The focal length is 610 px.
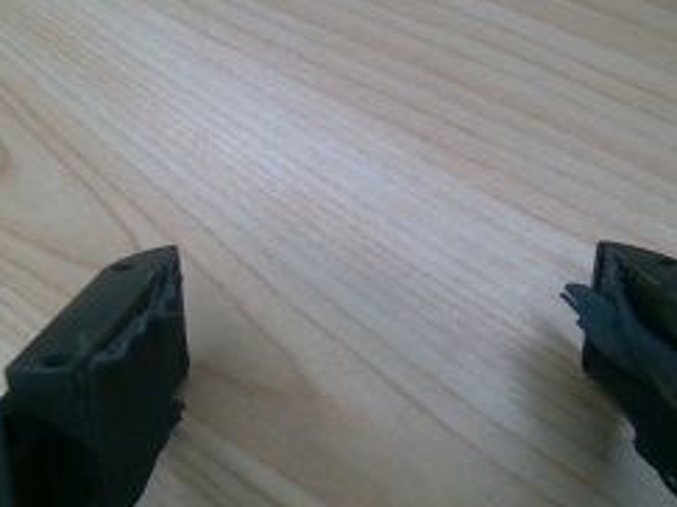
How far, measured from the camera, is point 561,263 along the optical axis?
0.388 feet

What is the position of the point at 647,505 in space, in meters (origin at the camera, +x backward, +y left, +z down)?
(-0.098, -0.050, 0.041)

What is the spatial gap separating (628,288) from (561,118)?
2.47 inches

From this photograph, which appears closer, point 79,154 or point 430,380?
point 430,380

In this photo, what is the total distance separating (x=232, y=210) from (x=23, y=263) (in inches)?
1.64

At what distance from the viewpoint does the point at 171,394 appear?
0.096 m

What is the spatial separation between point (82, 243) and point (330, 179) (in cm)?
5.1

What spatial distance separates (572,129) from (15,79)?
128 mm

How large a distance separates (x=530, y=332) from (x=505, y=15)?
84mm

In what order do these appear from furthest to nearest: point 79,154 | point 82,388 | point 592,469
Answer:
point 79,154 → point 592,469 → point 82,388

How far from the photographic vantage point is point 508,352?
110 millimetres

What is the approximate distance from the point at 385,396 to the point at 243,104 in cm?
7.2

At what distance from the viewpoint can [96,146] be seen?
0.131 m

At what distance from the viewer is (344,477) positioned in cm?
10.0

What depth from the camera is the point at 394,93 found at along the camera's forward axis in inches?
5.43

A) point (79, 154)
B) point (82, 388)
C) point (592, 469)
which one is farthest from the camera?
point (79, 154)

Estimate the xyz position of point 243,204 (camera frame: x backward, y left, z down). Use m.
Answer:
(-0.124, 0.019, -0.010)

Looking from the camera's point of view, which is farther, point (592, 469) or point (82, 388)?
point (592, 469)

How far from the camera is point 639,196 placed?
0.125 metres

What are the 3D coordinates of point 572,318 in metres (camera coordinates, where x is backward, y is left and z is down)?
(-0.113, -0.044, 0.012)

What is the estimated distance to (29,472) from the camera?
0.062 metres

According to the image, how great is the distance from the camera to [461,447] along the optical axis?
0.102 m

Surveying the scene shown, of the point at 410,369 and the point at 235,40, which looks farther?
the point at 235,40
